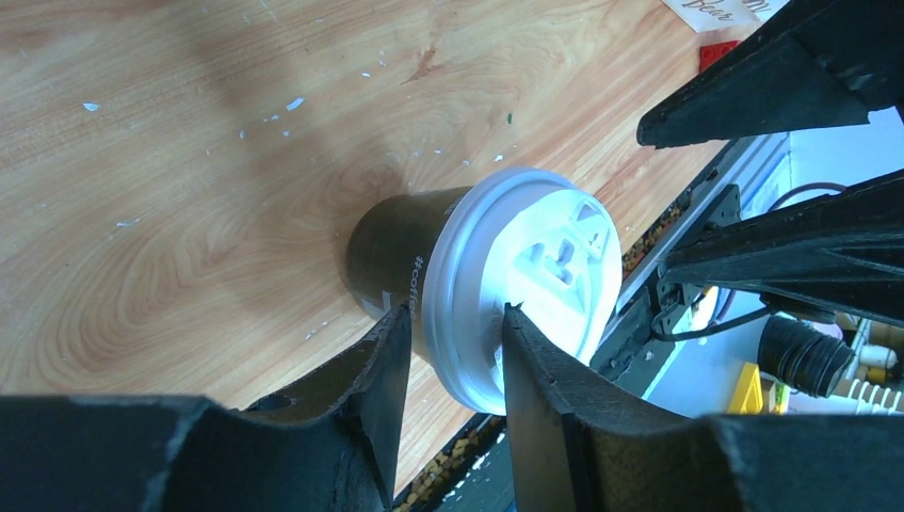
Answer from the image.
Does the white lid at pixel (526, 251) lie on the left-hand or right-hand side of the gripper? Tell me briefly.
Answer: Should be right.
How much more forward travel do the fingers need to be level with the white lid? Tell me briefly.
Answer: 1.7 cm more.
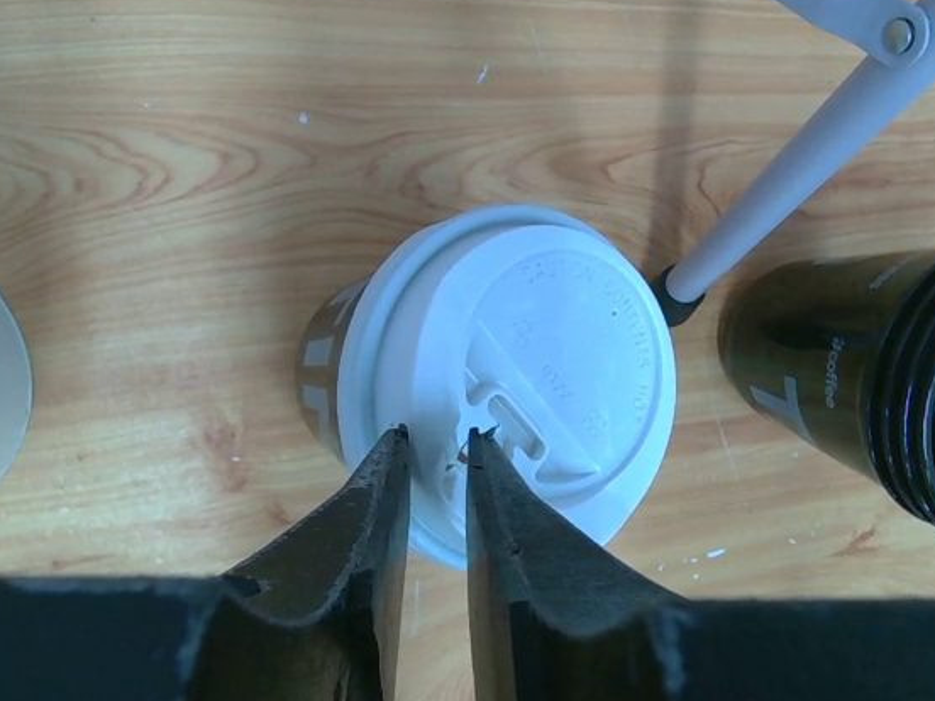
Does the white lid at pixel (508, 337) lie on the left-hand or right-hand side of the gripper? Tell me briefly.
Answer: Should be right.
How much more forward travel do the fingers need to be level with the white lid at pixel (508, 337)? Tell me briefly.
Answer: 2.3 cm more.
